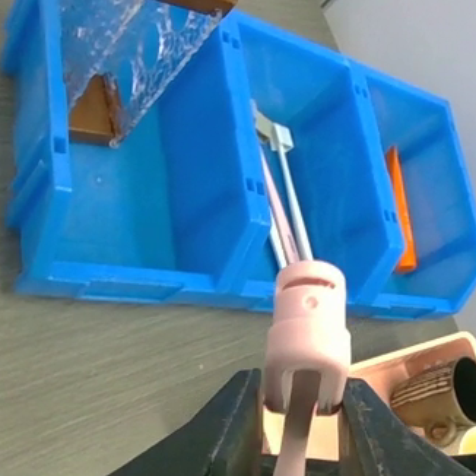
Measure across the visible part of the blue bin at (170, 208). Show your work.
True size ~ 24.9 cm
Edge pixels: (237, 307), (255, 20)
Size in pixels = sqrt((255 - 237)**2 + (307 - 20)**2) = 288 px
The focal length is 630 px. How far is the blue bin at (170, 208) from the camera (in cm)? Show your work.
Distance = focal length * true size / size in pixels = 630 * 24.9 / 288 = 54.5 cm
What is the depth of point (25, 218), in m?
0.445
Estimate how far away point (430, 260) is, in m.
0.717
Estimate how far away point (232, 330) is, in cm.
56.5
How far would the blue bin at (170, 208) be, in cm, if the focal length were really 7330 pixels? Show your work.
Distance = focal length * true size / size in pixels = 7330 * 24.9 / 288 = 633.7 cm
